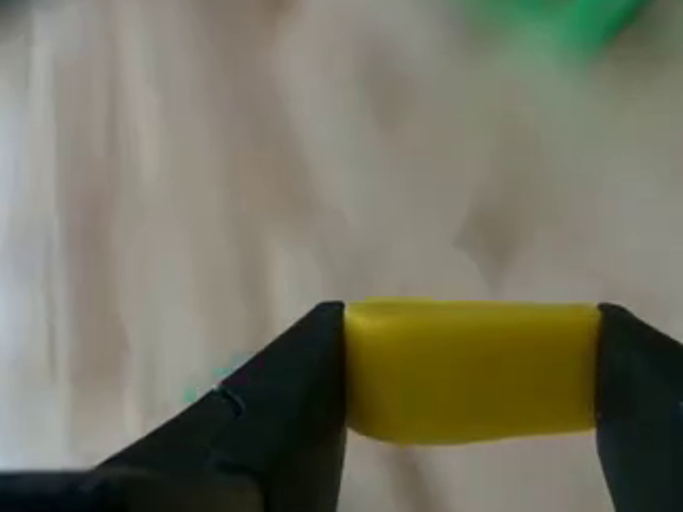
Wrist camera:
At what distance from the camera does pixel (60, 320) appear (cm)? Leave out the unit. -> 40.9
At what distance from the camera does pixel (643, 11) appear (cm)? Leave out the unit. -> 32.2
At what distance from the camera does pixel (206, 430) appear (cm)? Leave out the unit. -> 7.0
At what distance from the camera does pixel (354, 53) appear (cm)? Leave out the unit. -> 39.5
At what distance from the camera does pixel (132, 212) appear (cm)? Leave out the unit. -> 42.0
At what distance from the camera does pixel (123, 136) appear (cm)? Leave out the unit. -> 45.4
